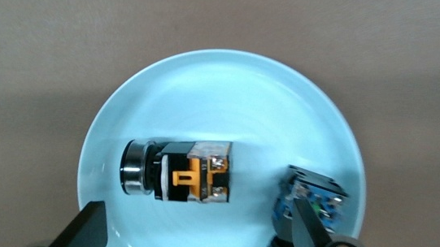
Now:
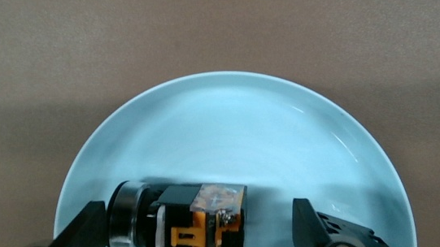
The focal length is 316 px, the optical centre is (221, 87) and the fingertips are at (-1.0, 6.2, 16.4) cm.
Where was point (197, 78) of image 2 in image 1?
[192, 55]
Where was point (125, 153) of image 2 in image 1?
[133, 117]
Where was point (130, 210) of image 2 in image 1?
[139, 160]
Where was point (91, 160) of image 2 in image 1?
[106, 122]
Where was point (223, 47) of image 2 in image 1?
[214, 30]
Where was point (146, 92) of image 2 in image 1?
[150, 66]
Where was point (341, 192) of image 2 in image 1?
[308, 149]
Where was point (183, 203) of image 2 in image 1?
[182, 152]
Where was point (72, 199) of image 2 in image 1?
[91, 154]
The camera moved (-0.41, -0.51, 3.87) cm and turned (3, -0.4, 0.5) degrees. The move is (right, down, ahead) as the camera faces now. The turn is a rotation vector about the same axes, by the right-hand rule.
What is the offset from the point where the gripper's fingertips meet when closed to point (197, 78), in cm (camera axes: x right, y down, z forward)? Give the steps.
Same point in image 1: (192, 55)
Lens distortion: small
Corrected for the turn = (192, 55) rotated by (-3, 0.4, -0.5) degrees = (194, 72)
Disparity in y = 72 − 78 = -6 px, too small to triangulate
Estimated depth ≈ 16.1 cm
Right of the camera = (x − centre x) × depth ÷ focal length = (197 − 221) × 16.1 ÷ 316 = -1.2 cm
Down from the camera = (y − centre y) × depth ÷ focal length = (78 − 87) × 16.1 ÷ 316 = -0.5 cm
From the fingertips = (right, down, depth) − fingertips = (-1.2, -0.5, 16.1) − (-1.0, 6.2, 16.4) = (-0.2, -6.7, -0.3) cm
Is that point where the fingertips would close? no
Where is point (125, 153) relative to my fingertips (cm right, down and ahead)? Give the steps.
Same point in image 1: (133, 117)
Lens distortion: small
Corrected for the turn = (133, 117) rotated by (-3, 0.4, -0.5) degrees = (135, 134)
Disparity in y = 134 − 153 = -19 px
Pixels from centre = 134 − 87 = 47 px
Depth = (focal length × move down − pixels from centre × move ahead) ÷ disparity = (316 × (-0.51) − 47 × 3.87) ÷ (-19) = (-161.16 − 181.89) ÷ (-19) = -343.05 ÷ (-19) = 18.1 cm
Right of the camera = (x − centre x) × depth ÷ focal length = (125 − 221) × 18.1 ÷ 316 = -5.5 cm
Down from the camera = (y − centre y) × depth ÷ focal length = (153 − 87) × 18.1 ÷ 316 = 3.8 cm
From the fingertips = (right, down, depth) − fingertips = (-5.5, 3.8, 18.1) − (-1.0, 6.2, 16.4) = (-4.5, -2.4, 1.7) cm
Is that point where the fingertips would close? no
